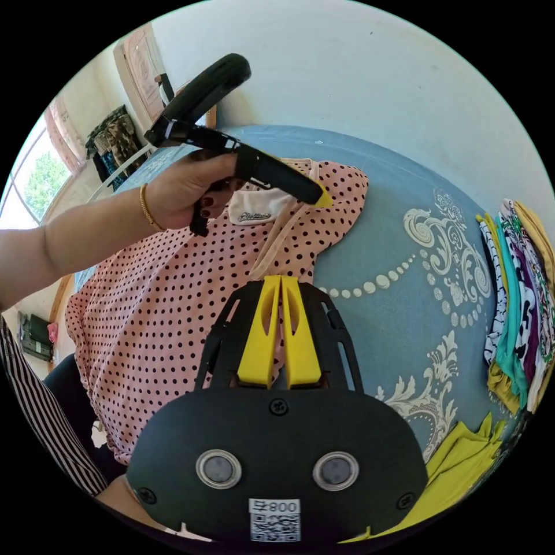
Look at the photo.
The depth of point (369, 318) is 21 centimetres.
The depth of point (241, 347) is 7 centimetres.
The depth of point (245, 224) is 30 centimetres.
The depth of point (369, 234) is 27 centimetres.
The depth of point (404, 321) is 20 centimetres.
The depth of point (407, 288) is 22 centimetres.
